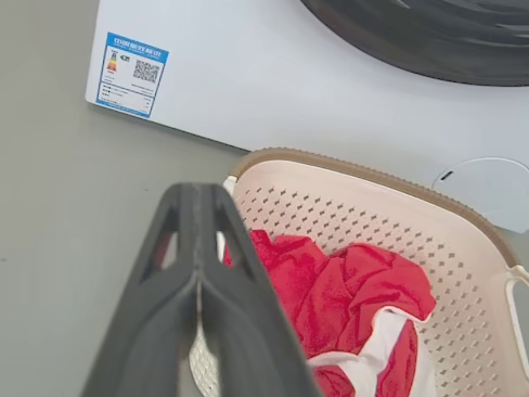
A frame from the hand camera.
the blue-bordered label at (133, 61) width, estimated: 71 millimetres
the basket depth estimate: 568 millimetres
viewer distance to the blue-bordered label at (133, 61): 626 millimetres
